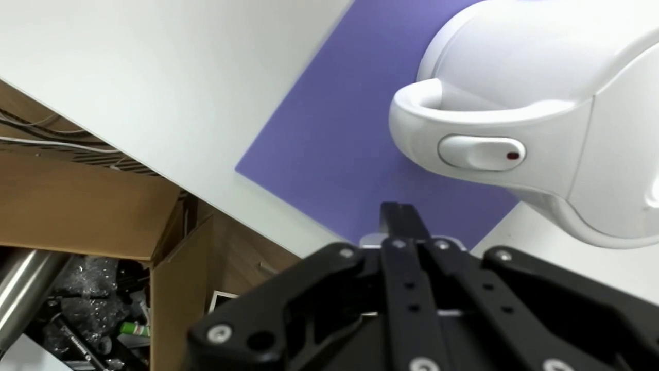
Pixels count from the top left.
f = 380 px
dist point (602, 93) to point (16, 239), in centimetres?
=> About 79 cm apart.
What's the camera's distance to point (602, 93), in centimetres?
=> Looks like 16 cm.
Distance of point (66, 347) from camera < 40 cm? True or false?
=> False.
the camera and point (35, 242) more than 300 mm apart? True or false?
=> True.
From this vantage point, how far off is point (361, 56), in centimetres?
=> Maybe 32 cm.
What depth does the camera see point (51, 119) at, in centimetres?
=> Estimated at 101 cm.
